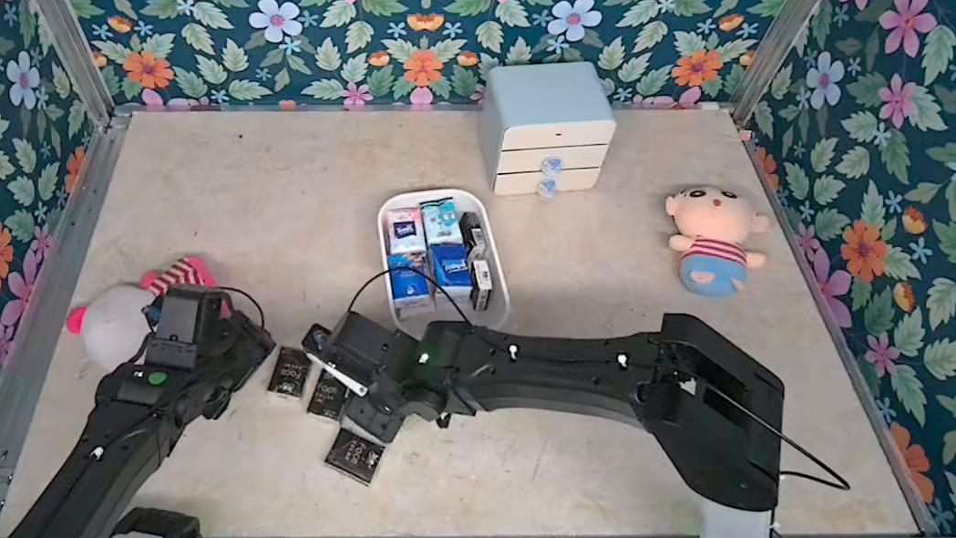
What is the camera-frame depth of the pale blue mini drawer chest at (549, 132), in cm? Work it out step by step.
Edge pixels: (546, 66), (552, 197)
True size ≈ 21.0 cm
Apparent size = √((552 − 546)² + (197 − 66)²) = 131 px
Focal length ≈ 670 px
Distance = focal length × true size ÷ apparent size = 670 × 21.0 ÷ 131 = 107.4 cm
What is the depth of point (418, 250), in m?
0.97
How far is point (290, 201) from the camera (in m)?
1.11
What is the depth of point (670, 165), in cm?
115.8
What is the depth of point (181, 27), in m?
1.13
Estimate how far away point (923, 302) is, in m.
0.86
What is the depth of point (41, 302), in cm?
103.6
